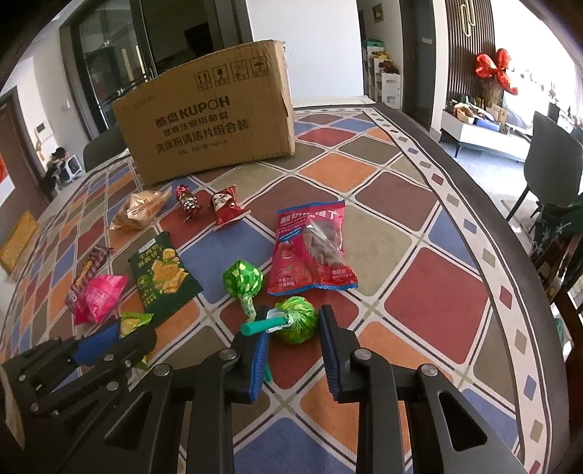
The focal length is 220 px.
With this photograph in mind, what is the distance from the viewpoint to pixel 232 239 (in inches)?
7.26

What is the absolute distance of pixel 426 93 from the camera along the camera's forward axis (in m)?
1.950

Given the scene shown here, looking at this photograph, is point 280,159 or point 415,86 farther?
point 415,86

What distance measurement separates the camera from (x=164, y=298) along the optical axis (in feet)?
0.472

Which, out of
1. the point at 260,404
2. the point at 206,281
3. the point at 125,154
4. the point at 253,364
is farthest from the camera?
the point at 125,154

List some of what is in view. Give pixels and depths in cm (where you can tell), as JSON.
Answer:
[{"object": "red strawberry bag", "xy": [313, 248], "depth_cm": 14.5}, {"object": "green lollipop", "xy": [296, 325], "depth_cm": 10.8}, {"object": "chair", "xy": [554, 157]}]

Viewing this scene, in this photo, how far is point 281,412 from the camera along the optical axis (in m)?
0.096

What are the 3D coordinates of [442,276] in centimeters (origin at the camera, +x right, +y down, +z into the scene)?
(10.5, 1.8, 13.4)

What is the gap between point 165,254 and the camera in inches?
6.62

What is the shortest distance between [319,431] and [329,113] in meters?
0.480

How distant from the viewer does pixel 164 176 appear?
0.889ft

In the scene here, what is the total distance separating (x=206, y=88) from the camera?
18.5cm

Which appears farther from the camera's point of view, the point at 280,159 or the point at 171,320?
the point at 280,159

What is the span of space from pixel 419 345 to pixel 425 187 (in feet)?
0.539

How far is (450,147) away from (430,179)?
2.300m

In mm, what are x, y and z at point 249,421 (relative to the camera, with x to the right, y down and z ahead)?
(-24, 92, 94)

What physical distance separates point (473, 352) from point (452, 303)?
1.47 inches

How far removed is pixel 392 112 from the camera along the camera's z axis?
0.369 meters
